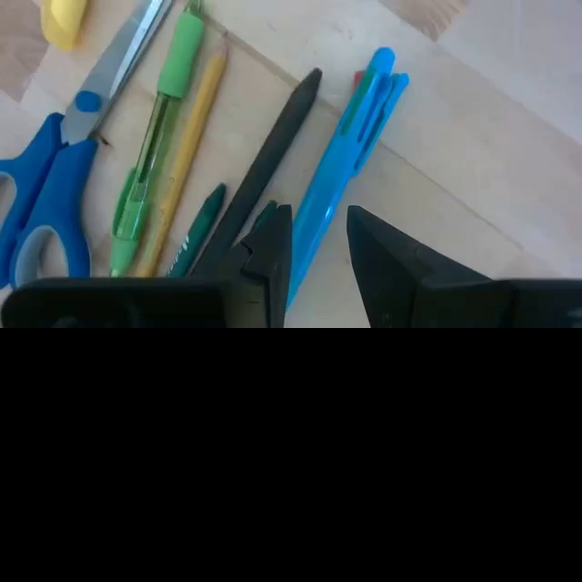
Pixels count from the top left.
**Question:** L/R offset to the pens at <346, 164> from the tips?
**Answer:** right 11 mm

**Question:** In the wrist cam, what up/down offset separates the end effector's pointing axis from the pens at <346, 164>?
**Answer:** up 15 mm

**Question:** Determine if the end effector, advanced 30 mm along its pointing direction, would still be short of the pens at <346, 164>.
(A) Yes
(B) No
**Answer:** B

